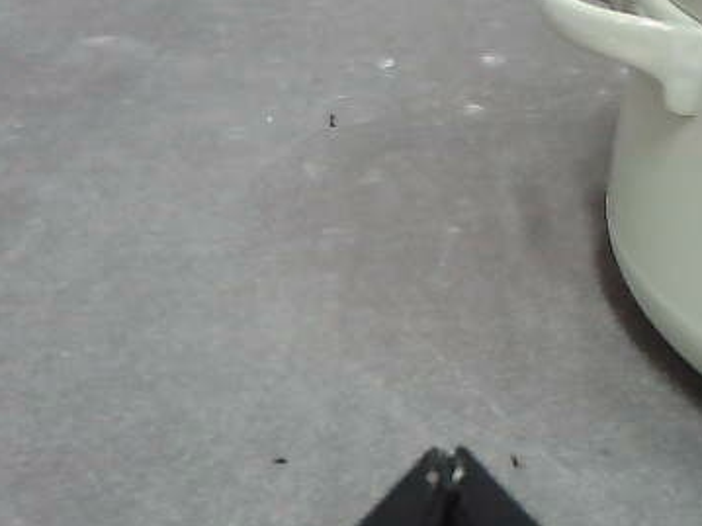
### Say the depth of point (352, 456).
a. 78 cm
b. 27 cm
c. 16 cm
d. 46 cm
b.

### Assess if point (268, 20) is at a larger distance from the camera than point (407, 458).
a. Yes
b. No
a.

### What's the depth of point (245, 264) in this frame?
a. 135 cm
b. 70 cm
c. 19 cm
d. 37 cm
d.

### Along the viewing direction, how far away is point (151, 442)?
a. 29 cm
b. 14 cm
a.

### What's the camera's distance to point (141, 440)?
a. 49 cm
b. 83 cm
c. 29 cm
c.

